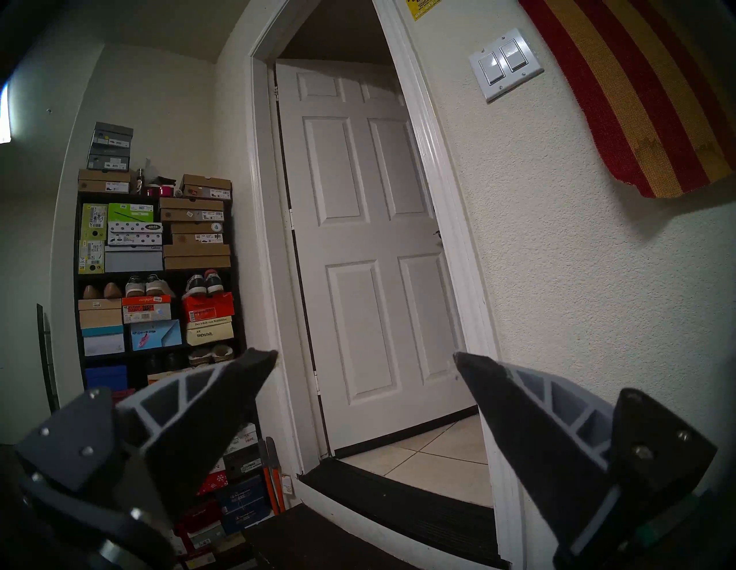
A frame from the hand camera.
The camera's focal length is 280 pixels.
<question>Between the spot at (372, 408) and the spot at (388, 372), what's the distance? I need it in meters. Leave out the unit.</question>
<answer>0.168</answer>
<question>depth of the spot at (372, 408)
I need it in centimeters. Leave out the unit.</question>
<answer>117.6</answer>
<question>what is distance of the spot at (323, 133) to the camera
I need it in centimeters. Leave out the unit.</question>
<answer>136.1</answer>
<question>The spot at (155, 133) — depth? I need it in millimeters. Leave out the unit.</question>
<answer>1421</answer>
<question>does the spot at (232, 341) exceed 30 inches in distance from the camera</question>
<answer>yes</answer>
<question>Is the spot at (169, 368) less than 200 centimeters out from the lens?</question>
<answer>yes</answer>
